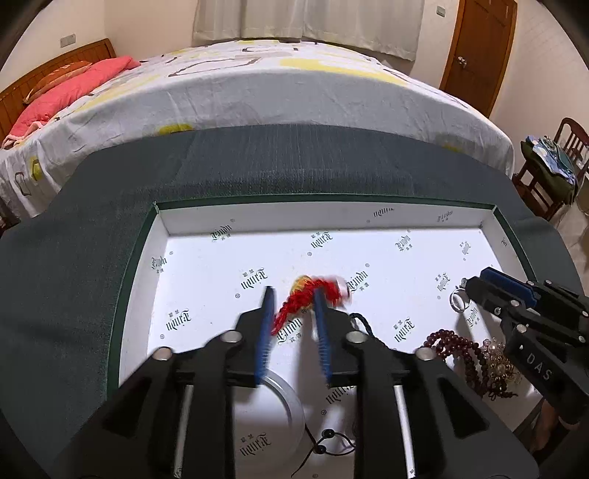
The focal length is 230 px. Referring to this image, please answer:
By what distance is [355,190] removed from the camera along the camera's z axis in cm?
23.6

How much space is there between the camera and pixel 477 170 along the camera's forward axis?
328 mm

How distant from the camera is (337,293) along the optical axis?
5.63 inches

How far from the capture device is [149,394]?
4.2cm

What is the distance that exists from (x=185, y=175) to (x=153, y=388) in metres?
0.250

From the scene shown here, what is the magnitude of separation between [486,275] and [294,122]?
353 millimetres

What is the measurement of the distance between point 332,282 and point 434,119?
41.7cm

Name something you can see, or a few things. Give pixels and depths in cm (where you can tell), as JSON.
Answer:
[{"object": "shallow white-lined box", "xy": [228, 217], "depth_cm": 16.2}, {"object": "red cord charm", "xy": [309, 294]}, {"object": "dark red bead bracelet", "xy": [452, 343]}, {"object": "bed", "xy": [258, 84], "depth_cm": 31.5}, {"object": "chair", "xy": [543, 172]}, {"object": "white bangle", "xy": [286, 401]}]

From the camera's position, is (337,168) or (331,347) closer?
(331,347)

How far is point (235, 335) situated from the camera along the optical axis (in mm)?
75

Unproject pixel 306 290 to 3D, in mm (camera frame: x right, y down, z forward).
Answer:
(7, 32, 136)

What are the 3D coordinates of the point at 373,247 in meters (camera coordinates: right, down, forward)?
(0.063, 0.007, 0.173)

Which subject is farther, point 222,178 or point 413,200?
point 222,178

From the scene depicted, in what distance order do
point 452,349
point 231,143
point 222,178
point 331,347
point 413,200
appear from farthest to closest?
point 231,143 → point 222,178 → point 413,200 → point 452,349 → point 331,347

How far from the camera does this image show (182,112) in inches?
12.87

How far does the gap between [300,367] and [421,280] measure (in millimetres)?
112

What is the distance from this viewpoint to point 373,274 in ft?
0.517

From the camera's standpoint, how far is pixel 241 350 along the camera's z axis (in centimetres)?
7.1
